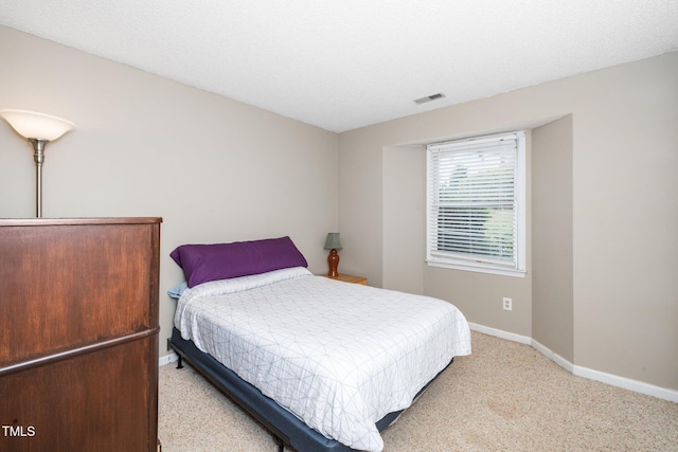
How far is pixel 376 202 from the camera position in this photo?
12.7ft

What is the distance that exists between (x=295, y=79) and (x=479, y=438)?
3.01 m

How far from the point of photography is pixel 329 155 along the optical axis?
425cm

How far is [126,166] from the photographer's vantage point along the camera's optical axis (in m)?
2.45

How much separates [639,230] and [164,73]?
4085 millimetres

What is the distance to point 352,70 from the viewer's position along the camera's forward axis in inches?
97.4

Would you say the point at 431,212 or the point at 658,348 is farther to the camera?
the point at 431,212

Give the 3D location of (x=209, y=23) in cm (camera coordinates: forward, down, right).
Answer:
(188, -130, -83)

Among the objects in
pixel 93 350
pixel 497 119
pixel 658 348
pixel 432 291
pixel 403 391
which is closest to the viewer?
pixel 93 350

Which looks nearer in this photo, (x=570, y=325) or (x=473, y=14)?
(x=473, y=14)

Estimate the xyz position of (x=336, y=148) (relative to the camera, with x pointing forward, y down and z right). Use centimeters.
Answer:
(437, -115, -4)

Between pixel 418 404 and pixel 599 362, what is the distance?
5.27 ft

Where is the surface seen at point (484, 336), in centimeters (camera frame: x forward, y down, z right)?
(333, 125, 165)

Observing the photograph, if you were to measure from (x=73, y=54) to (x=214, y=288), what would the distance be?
2055 mm

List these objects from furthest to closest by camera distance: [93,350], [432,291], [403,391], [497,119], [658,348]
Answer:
[432,291] → [497,119] → [658,348] → [403,391] → [93,350]

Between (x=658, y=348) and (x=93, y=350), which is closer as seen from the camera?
(x=93, y=350)

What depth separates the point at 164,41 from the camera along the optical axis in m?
2.09

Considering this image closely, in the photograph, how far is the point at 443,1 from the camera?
5.51 ft

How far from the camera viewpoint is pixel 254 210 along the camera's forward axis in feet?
11.0

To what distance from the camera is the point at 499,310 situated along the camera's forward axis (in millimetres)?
3309

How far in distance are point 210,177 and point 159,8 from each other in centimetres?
147

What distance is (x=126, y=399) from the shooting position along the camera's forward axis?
0.99 metres

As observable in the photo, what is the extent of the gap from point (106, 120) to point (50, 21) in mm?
655
